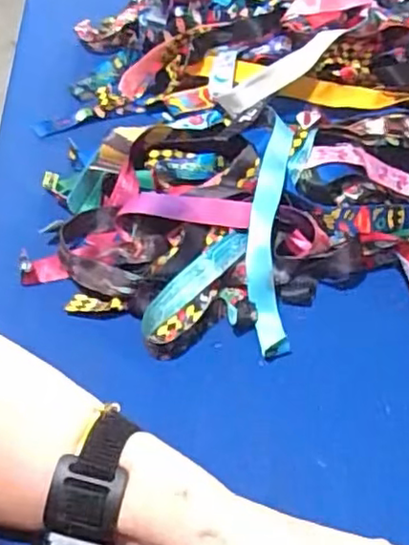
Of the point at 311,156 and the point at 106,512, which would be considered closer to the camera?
the point at 106,512

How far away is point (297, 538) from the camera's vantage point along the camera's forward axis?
30.4 cm

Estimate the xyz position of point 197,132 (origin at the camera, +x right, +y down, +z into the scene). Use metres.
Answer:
(-0.006, -0.123, 0.549)

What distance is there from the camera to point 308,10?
0.58m

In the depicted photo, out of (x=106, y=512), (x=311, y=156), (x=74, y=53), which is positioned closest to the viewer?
(x=106, y=512)

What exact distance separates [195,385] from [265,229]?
0.416 feet

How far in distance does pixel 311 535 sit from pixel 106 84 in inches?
18.83

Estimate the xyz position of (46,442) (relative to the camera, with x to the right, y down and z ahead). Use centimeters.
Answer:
(-8.3, 8.8, 34.5)

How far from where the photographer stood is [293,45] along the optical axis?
0.58 meters

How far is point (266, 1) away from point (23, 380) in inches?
18.92

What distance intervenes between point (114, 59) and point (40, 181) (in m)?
0.18

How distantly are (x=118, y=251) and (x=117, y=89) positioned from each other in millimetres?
226

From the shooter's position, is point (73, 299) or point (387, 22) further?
point (387, 22)

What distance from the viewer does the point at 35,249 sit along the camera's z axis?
51.0 cm

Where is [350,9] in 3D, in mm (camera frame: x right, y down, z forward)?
(137, -248, 580)

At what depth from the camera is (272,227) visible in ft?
1.57

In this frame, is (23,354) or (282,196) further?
(282,196)

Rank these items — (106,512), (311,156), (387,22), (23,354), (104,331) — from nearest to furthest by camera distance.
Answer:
(106,512) < (23,354) < (104,331) < (311,156) < (387,22)

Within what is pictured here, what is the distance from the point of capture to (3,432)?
0.35 metres

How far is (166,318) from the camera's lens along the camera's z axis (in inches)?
18.34

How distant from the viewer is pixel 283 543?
301mm

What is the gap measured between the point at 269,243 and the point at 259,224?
0.058 ft

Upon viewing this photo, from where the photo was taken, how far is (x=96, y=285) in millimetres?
465
